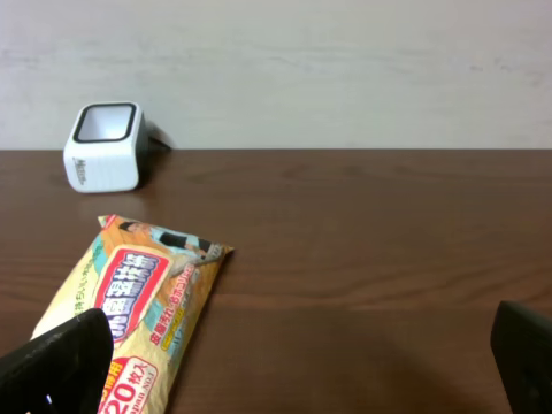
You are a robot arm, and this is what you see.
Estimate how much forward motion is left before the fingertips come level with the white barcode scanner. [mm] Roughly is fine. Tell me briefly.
373 millimeters ahead.
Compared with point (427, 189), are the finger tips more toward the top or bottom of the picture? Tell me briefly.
The finger tips are closer to the bottom edge than point (427, 189).
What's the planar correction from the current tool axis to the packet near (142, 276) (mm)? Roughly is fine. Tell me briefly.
Move 113 millimeters to the left and 89 millimeters down.
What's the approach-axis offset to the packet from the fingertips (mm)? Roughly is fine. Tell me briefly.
That'd be 153 millimeters.
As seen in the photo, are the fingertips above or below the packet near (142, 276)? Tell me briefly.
The fingertips appear below the packet near (142, 276) in the photo.
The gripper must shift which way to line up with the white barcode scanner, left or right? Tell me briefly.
The answer is left.
